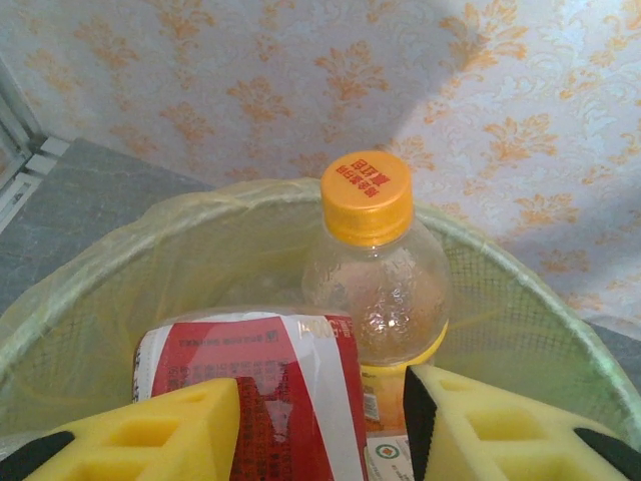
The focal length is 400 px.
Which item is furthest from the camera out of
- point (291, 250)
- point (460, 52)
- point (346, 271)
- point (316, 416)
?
point (460, 52)

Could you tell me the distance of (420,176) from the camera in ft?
1.24

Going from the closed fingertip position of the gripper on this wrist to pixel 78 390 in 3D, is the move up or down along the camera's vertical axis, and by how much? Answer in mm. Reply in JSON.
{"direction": "down", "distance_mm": 22}

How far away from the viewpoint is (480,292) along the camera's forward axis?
0.667 feet

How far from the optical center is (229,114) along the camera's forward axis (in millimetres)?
376

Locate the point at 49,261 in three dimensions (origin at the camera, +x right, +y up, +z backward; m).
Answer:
(-0.279, -0.021, -0.410)

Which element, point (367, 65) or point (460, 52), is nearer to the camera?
point (460, 52)

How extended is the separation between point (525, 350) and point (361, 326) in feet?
0.33

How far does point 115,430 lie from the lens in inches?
2.68

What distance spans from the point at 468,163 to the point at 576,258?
0.590ft

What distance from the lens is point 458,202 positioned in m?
0.39

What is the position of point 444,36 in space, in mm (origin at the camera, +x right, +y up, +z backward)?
(85, 135, -258)

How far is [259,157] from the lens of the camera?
0.42 metres

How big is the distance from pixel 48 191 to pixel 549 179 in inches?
20.25

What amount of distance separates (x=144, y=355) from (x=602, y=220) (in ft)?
1.32

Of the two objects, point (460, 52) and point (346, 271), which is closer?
point (346, 271)

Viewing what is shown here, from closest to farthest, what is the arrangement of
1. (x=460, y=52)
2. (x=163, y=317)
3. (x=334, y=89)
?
(x=163, y=317) < (x=460, y=52) < (x=334, y=89)

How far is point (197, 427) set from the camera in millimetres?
67

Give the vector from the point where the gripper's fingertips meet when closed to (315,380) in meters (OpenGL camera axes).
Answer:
(-0.001, -0.003, -0.012)

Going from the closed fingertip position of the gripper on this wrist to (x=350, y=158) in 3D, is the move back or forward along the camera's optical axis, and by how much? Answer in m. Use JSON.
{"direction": "forward", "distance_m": 0.039}

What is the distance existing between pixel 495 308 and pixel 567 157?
0.18 m

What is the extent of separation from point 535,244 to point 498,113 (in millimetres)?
181

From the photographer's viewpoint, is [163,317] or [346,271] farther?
[163,317]

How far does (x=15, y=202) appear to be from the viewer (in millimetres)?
440

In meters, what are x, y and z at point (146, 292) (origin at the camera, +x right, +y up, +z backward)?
(-0.070, -0.021, -0.163)

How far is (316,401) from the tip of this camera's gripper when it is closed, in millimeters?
13

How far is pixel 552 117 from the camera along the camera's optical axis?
28.6 cm
